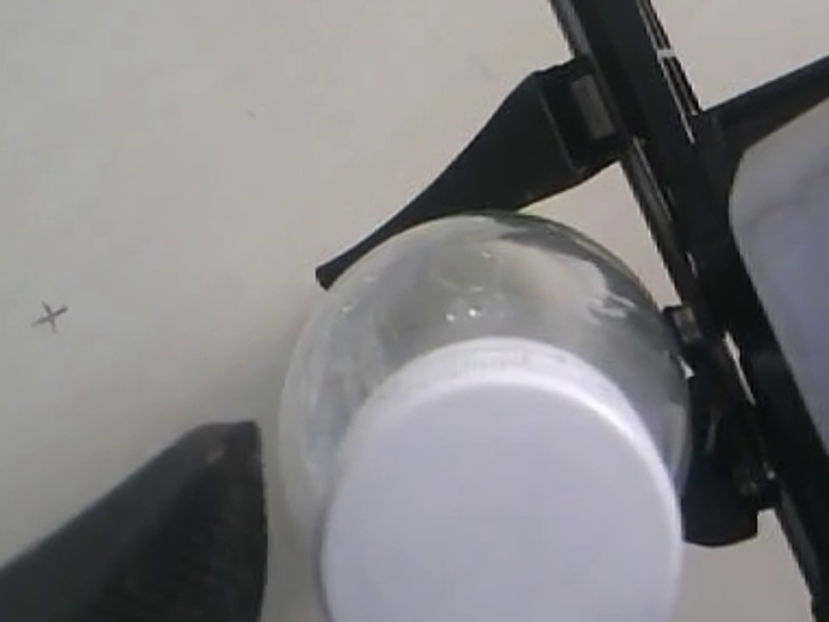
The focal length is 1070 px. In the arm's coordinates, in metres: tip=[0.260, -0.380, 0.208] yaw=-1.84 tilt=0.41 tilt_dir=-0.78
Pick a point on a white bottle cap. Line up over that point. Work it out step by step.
White bottle cap: pixel (503, 549)
Where the gripper would land: (574, 509)
Offset right in the picture ≈ -0.009 m
Offset up in the picture ≈ 0.000 m
Picture right, in the arm's axes = (cos(yaw), sin(yaw)) = (cos(-1.84), sin(-1.84)) = (-0.266, -0.964)
Picture up, in the arm's axes = (-sin(yaw), cos(yaw)) = (0.964, -0.266)
Move = offset right * picture right + offset up * picture up = -0.009 * (-0.266, -0.964) + 0.000 * (0.964, -0.266) = (0.002, 0.009) m
Goal = tip + move = (0.260, -0.380) + (0.002, 0.009) = (0.262, -0.371) m
Distance to move = sqrt(0.002^2 + 0.009^2) = 0.009 m
Lined up before the move (within 0.02 m)? 0.009 < 0.02, so yes
